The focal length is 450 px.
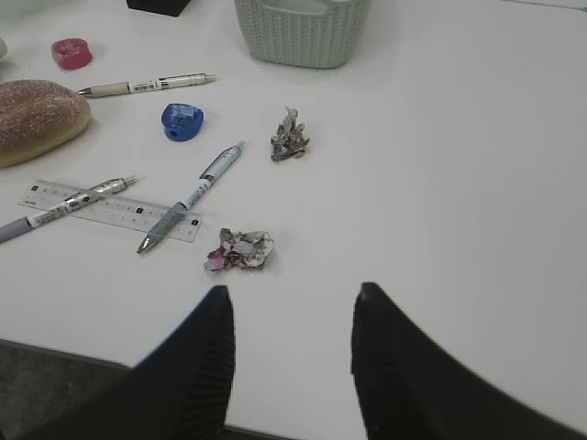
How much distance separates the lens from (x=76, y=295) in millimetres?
357

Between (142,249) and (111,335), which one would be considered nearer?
(111,335)

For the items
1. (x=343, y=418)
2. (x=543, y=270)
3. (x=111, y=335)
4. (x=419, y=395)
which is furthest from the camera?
(x=543, y=270)

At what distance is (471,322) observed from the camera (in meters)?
0.349

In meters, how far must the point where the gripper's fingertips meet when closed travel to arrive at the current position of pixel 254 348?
0.231

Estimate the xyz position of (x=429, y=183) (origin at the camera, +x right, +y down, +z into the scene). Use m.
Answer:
(0.128, -0.018, 0.430)

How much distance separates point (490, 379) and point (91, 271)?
31.7 cm

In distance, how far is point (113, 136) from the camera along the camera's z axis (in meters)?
0.461

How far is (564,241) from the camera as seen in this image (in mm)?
392

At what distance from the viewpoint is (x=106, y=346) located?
1.096 ft

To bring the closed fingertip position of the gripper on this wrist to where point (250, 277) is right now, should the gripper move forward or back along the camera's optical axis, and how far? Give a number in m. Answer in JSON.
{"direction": "forward", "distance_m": 0.248}

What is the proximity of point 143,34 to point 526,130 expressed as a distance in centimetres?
46.1

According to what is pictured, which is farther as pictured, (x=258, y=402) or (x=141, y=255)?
(x=141, y=255)

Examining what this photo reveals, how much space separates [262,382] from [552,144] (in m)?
0.368

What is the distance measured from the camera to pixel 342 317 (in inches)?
13.78

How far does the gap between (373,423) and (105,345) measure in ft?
0.945

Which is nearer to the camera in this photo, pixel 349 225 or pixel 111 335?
pixel 111 335

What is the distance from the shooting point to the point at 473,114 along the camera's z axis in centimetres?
48.7

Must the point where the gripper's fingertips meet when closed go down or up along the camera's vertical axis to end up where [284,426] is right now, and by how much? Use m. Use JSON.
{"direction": "down", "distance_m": 0.125}

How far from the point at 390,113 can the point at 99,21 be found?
0.390 m

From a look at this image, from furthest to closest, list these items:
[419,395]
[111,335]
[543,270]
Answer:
1. [543,270]
2. [111,335]
3. [419,395]

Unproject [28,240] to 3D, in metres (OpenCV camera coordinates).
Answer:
(-0.227, 0.032, 0.386)

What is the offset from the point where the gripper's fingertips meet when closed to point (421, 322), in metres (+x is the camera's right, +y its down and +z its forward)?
(0.098, 0.067, 0.227)

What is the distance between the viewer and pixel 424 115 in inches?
19.10

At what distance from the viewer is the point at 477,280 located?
14.54 inches

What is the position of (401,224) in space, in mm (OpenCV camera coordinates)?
(95, 19, 402)

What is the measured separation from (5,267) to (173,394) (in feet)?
1.218
